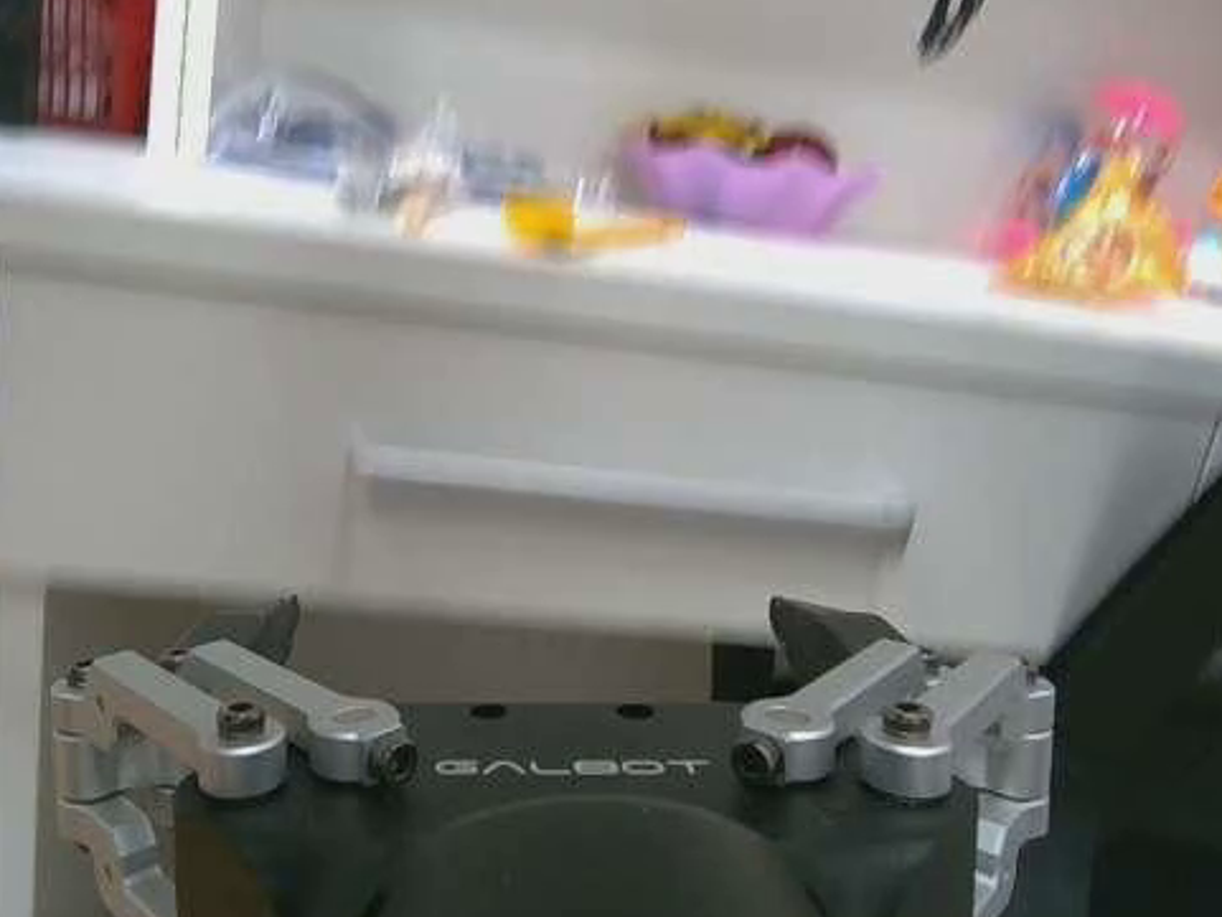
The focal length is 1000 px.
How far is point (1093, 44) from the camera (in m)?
0.88
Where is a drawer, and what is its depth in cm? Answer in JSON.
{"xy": [232, 445], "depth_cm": 37.7}
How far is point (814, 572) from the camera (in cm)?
41.9
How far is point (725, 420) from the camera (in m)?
0.40
